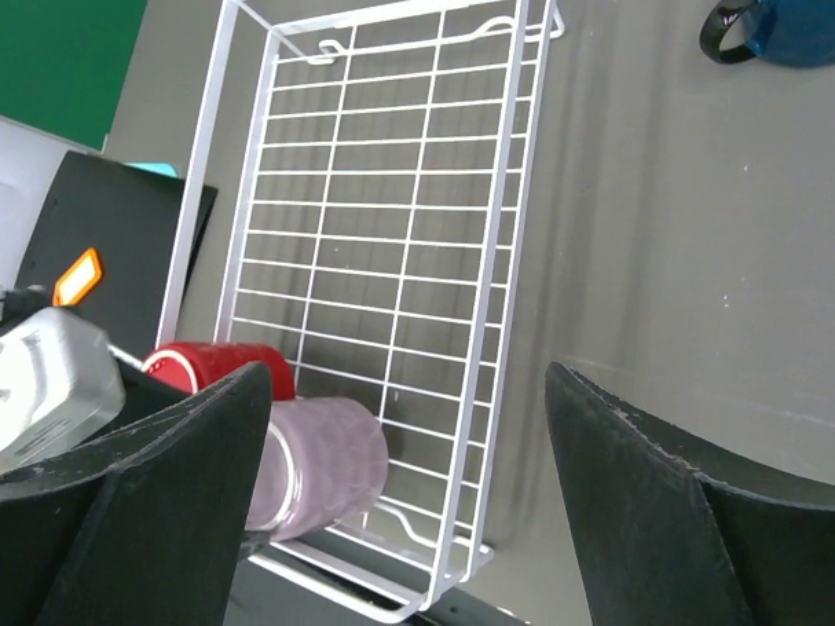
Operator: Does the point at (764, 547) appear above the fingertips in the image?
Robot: No.
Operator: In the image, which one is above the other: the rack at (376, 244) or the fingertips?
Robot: The rack at (376, 244) appears above the fingertips in the image.
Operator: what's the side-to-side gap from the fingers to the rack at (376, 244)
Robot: 3.4 cm to the left or so.
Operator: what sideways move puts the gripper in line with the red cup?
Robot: Probably 15.4 cm to the left.
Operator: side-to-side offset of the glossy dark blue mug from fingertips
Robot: Around 20.3 cm to the right.
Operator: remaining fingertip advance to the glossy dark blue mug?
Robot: 21.5 cm forward.
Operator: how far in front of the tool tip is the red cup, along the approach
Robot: Around 12.0 cm forward.
